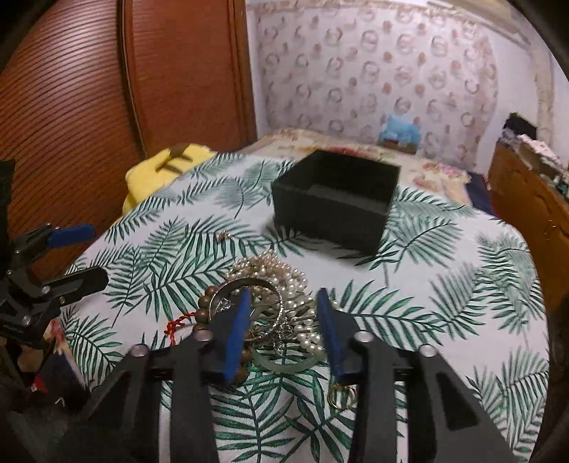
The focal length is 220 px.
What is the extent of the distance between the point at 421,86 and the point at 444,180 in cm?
112.3

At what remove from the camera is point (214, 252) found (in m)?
0.241

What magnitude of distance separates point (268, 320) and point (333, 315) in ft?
0.260

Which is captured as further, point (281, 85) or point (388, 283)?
point (281, 85)

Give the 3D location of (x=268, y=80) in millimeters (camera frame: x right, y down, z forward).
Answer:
(-156, -1650, 1830)

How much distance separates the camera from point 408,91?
4.510 feet

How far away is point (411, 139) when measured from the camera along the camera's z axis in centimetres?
155.4

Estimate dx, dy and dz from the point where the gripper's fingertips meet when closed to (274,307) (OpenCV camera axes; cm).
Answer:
(-0.8, 1.5, 3.4)

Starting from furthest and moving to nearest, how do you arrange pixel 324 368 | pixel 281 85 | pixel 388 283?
1. pixel 281 85
2. pixel 388 283
3. pixel 324 368

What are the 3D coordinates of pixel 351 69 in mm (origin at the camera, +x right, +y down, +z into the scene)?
(611, -1537, 1464)

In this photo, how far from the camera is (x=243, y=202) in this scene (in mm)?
312

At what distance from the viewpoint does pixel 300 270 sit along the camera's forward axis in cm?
21.5

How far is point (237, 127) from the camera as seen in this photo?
3.959ft

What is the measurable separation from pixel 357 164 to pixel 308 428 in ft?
1.079

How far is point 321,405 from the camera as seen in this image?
122 millimetres

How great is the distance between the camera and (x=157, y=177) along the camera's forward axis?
1.805 ft

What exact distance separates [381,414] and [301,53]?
2339mm

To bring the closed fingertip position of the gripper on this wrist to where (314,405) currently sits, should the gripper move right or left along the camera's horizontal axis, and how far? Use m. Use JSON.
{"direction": "right", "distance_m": 0.021}

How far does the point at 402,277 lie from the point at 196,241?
0.783 feet

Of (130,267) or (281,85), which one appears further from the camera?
(281,85)

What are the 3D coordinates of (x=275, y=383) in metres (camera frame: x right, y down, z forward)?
(-0.006, 0.105, 0.137)

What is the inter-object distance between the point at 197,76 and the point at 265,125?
1505 mm

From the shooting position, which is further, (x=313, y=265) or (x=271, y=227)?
(x=271, y=227)

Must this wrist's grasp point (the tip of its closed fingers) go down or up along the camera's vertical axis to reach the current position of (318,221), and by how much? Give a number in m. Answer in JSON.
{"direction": "up", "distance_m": 0.057}

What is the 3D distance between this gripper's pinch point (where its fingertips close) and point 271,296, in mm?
42

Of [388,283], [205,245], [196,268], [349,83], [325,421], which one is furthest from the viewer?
[349,83]

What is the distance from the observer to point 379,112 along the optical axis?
162.9 centimetres
